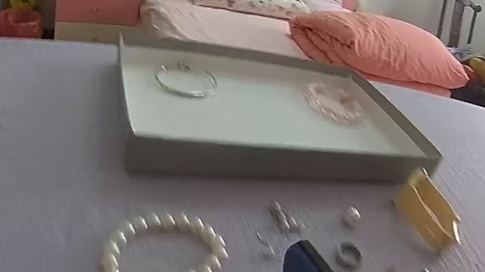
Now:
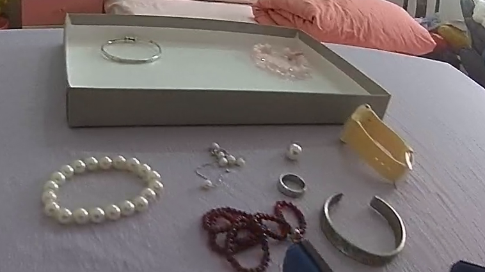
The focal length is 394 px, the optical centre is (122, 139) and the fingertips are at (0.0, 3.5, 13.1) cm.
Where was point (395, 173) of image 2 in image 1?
[441, 242]
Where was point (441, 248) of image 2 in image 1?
out of view
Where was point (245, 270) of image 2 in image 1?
out of view
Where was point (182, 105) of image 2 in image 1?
[247, 160]
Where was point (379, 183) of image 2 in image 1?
[425, 252]
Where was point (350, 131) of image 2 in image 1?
[405, 197]
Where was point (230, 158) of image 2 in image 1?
[292, 222]
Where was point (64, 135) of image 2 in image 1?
[121, 181]
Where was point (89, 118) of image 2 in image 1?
[149, 166]
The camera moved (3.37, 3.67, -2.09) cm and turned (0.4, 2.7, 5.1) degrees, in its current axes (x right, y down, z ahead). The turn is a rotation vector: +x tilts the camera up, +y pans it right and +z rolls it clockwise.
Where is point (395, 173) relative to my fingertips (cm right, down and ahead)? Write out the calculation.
Same point in image 1: (441, 242)
Lens distortion: too large to triangulate
Depth by eye ≈ 27.0 cm
Right of the camera ≈ 22.7 cm
Down from the camera ≈ 2.9 cm
From the fingertips = (right, down, depth) - fingertips = (22.7, 2.9, 27.0) - (0.0, 3.5, 13.1) = (22.7, -0.6, 13.9) cm
Is that point where the fingertips would close? no
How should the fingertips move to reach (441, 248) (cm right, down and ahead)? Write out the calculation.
Same point in image 1: out of view, so can't triangulate
Depth by eye ≈ 21.4 cm
Right of the camera ≈ 23.9 cm
Down from the camera ≈ 8.2 cm
From the fingertips = (right, down, depth) - fingertips = (23.9, 8.2, 21.4) - (0.0, 3.5, 13.1) = (23.9, 4.7, 8.3) cm
Is that point where the fingertips would close? no
